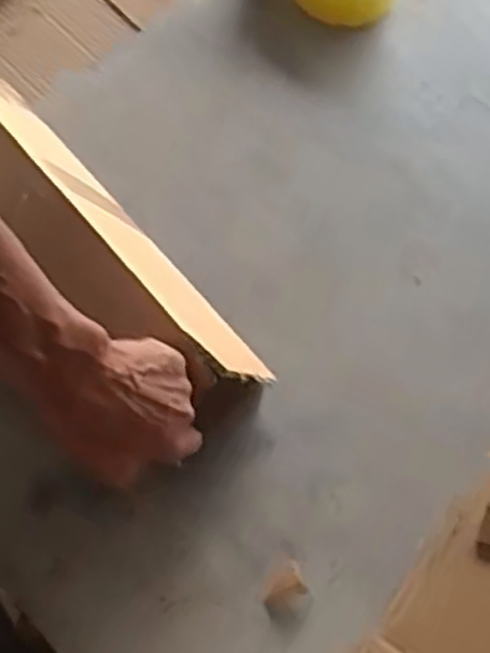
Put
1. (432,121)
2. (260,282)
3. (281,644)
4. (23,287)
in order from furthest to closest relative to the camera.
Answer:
(432,121), (260,282), (281,644), (23,287)

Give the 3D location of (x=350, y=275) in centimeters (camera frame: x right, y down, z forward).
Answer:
(10.7, -5.1, 85.1)

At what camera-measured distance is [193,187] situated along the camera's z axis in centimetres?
88.3

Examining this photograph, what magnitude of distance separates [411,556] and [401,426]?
0.129m

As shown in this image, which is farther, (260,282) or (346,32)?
(346,32)

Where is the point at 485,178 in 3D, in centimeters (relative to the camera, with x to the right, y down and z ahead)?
(25.4, -15.4, 89.5)

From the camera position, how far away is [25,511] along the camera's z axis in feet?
2.288

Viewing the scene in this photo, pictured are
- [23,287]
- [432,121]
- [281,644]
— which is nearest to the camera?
[23,287]

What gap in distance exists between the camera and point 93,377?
0.516 metres

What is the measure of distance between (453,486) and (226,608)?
0.232 meters

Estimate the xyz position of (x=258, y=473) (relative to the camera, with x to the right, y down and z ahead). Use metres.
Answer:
(0.012, 0.133, 0.723)

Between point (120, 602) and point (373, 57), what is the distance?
2.161 feet

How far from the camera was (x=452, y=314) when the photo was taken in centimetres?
83.0

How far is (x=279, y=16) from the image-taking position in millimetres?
982

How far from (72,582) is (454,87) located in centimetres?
67.2

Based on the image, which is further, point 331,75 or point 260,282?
point 331,75

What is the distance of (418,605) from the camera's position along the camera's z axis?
0.679m

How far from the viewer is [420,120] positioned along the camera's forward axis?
93.7cm

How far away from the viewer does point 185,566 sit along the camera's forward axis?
687mm

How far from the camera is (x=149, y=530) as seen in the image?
0.697 meters

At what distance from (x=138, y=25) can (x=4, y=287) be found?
57.2cm

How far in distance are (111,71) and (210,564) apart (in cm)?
55.0
